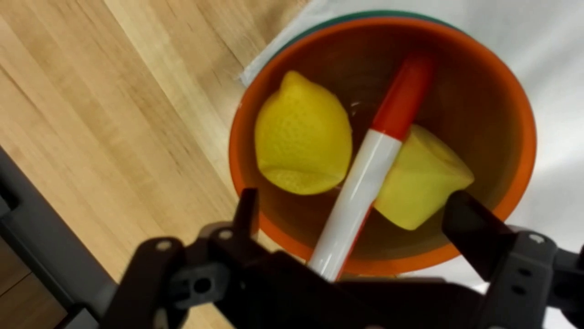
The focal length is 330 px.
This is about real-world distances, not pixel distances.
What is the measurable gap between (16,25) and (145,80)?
9.9 centimetres

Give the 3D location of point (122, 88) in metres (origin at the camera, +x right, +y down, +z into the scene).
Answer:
(-0.116, -0.052, 0.228)

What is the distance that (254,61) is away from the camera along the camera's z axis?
19.7 cm

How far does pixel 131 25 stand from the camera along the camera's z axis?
0.677 ft

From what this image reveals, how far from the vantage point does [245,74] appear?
20.2cm

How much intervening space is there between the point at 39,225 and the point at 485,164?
2273mm

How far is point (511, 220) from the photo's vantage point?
0.625 feet

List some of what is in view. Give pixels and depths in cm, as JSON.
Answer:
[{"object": "red-capped marker", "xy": [365, 177], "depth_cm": 15.8}, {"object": "pale-yellow chunk", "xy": [419, 182], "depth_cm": 16.0}, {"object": "orange bowl", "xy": [529, 137], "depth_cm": 14.1}, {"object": "lemon", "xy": [303, 137], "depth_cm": 14.9}]

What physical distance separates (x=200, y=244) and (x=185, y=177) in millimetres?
144

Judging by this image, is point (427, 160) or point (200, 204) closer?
point (427, 160)

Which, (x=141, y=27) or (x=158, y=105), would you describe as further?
(x=158, y=105)

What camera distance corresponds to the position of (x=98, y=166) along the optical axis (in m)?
0.265

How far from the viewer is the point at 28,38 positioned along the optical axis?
0.229 m

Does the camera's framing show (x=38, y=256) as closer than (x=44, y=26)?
No

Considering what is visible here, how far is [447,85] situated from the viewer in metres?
0.169

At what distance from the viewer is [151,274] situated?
91 mm

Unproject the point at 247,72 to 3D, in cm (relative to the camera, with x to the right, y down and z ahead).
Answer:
(-2.7, -5.5, 20.1)
